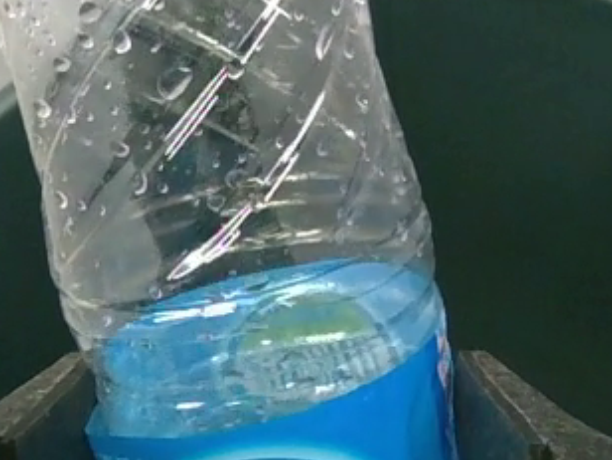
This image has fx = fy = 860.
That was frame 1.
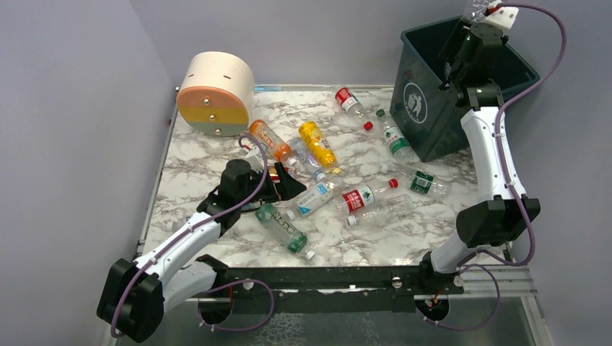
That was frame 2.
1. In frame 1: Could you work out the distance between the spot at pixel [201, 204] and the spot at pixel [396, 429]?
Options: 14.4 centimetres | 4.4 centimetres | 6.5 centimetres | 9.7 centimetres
4.4 centimetres
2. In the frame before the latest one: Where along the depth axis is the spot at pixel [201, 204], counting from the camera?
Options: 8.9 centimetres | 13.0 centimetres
13.0 centimetres
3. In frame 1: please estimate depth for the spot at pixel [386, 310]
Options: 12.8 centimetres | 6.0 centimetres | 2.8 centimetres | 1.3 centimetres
12.8 centimetres
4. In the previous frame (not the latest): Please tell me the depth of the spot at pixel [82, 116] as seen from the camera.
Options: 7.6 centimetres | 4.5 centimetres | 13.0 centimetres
13.0 centimetres
